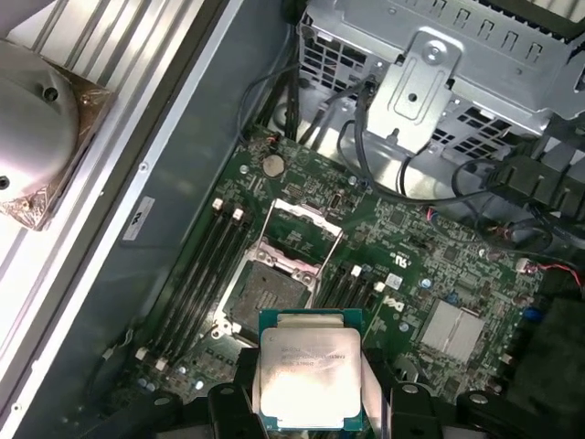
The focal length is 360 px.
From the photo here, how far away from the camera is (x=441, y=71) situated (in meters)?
0.257

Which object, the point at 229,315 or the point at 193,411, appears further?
the point at 229,315

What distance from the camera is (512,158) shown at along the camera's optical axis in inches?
10.48

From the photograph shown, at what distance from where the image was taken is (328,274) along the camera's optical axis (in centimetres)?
33.0

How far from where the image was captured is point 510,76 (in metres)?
0.256

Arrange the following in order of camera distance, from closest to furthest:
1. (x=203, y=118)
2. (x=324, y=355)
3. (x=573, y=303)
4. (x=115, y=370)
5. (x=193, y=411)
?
(x=193, y=411)
(x=324, y=355)
(x=203, y=118)
(x=573, y=303)
(x=115, y=370)

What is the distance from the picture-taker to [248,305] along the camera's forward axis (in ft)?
1.074

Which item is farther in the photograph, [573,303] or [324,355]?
[573,303]

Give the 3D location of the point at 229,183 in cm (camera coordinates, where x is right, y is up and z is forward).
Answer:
(-5.6, 3.7, 33.8)

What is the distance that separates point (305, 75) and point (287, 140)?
66mm

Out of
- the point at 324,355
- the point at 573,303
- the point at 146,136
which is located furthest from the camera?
the point at 573,303

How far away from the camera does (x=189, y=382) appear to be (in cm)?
32.6

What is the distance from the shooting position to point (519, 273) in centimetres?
32.7

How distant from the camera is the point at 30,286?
1.182ft

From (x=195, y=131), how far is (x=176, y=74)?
46mm

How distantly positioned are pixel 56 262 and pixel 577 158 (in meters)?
0.459

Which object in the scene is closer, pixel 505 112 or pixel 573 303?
pixel 505 112

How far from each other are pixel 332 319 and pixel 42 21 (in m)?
0.433

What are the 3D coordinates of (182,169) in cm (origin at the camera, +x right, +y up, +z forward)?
(-7.4, 3.7, 25.0)

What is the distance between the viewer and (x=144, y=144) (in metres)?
0.189

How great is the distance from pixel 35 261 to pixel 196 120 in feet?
0.868

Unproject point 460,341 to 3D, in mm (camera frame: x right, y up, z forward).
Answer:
(148, -103, 314)

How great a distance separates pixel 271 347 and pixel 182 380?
0.212m
